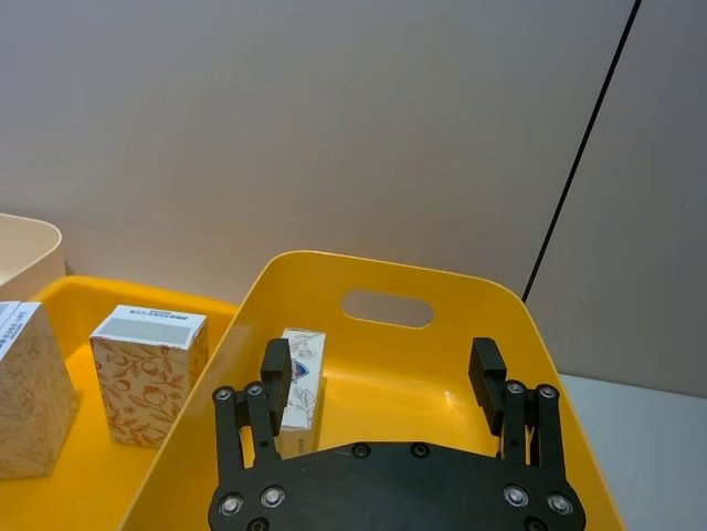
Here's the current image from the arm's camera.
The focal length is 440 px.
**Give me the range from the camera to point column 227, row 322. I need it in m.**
~0.355 m

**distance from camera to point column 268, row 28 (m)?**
~0.324 m

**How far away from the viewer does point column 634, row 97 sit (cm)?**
~31.7 cm

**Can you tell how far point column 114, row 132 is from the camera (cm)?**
~38.0 cm

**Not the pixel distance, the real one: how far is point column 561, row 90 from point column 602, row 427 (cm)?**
~29.6 cm

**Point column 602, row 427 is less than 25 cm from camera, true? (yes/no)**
no

